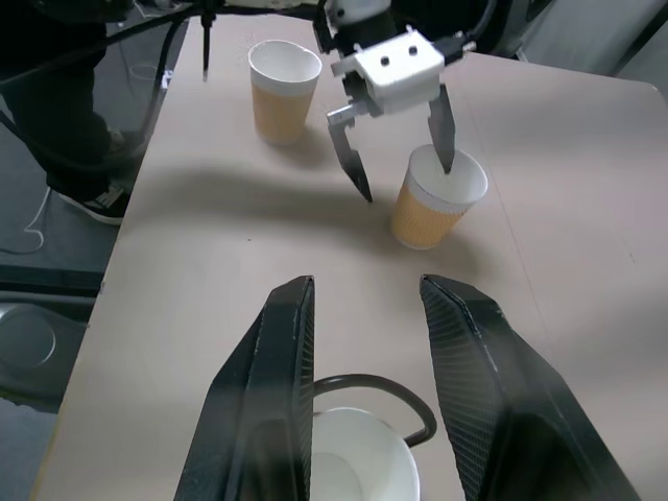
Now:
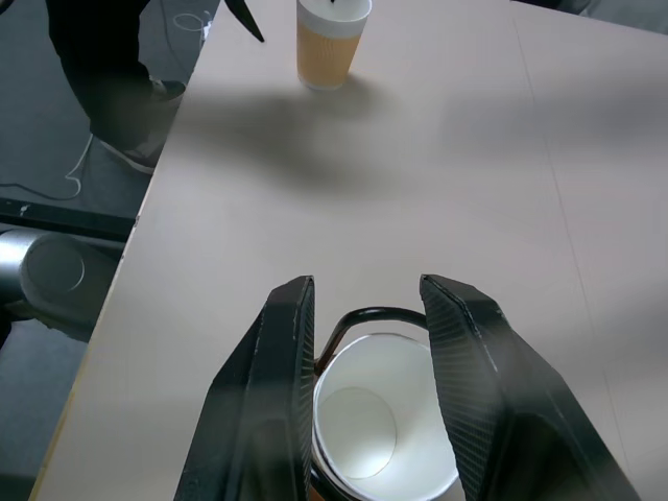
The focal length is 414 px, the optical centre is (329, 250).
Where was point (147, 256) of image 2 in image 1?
[120, 325]
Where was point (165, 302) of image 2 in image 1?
[141, 371]
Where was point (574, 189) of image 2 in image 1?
[523, 219]
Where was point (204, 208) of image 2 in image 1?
[173, 271]
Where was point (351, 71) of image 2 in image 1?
[306, 124]
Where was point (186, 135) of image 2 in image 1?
[151, 199]
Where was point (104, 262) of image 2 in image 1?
[74, 329]
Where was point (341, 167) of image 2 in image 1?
[305, 218]
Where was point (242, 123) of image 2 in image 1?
[205, 183]
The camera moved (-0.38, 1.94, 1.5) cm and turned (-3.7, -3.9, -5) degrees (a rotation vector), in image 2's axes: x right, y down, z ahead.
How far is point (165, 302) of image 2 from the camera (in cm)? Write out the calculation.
In image 1: (141, 371)
Lens distortion: small
Corrected for the turn = (141, 371) rotated by (3.7, 3.9, 5) degrees = (168, 325)
Parallax in y = 325 - 302 = 23 px
Pixels from centre = 325 - 250 = 75 px
Depth = (focal length * move down - pixels from centre * move ahead) / parallax = (414 * 1.94 - 75 * 1.5) / 23 = (803.16 - 112.5) / 23 = 690.66 / 23 = 30.0 cm
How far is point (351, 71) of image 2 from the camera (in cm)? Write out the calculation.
In image 1: (306, 124)
Lens distortion: small
Corrected for the turn = (306, 124) rotated by (3.7, 3.9, 5) degrees = (346, 94)
Parallax in y = 94 - 71 = 23 px
Pixels from centre = 94 - 250 = -156 px
Depth = (focal length * move down - pixels from centre * move ahead) / parallax = (414 * 1.94 - (-156) * 1.5) / 23 = (803.16 - (-234)) / 23 = 1037.16 / 23 = 45.1 cm
